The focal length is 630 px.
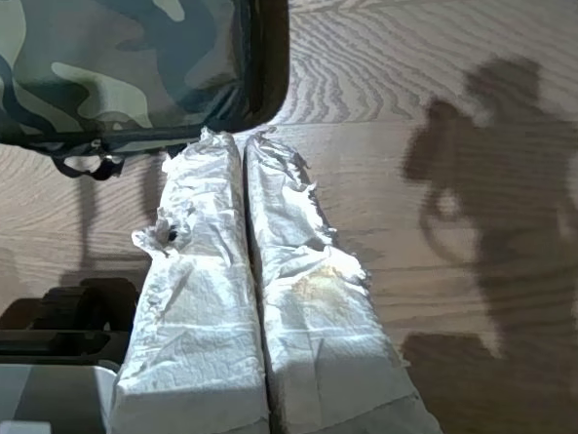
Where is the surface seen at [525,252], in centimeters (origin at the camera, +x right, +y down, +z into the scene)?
(27.7, 4.1, 80.8)

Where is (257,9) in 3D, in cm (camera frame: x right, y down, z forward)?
(-3.6, -22.8, 68.9)

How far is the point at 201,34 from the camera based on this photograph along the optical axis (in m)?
0.598

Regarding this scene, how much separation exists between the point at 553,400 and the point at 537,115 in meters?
0.359

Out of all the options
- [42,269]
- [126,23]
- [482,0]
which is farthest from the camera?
[42,269]

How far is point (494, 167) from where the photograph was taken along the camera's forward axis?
0.784m

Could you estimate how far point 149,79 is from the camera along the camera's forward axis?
1.997 feet

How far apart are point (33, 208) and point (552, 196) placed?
2.155 ft

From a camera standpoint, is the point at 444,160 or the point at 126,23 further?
the point at 444,160

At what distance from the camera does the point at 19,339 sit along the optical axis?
63.1 centimetres

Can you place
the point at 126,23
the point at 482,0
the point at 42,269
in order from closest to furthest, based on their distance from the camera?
the point at 126,23, the point at 482,0, the point at 42,269

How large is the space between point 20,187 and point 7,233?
72mm

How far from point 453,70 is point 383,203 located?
17.4cm

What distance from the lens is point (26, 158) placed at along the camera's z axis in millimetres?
815

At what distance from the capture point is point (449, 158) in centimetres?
78.5

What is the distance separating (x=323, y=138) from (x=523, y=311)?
323 mm

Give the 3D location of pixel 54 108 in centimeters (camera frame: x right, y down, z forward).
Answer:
(-24.2, -11.1, 61.6)

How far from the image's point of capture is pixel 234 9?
592 millimetres

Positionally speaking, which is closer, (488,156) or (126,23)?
(126,23)

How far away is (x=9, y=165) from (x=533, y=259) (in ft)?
2.243

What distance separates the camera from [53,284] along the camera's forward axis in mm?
856

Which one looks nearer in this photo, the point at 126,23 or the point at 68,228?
the point at 126,23

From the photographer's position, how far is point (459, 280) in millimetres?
821
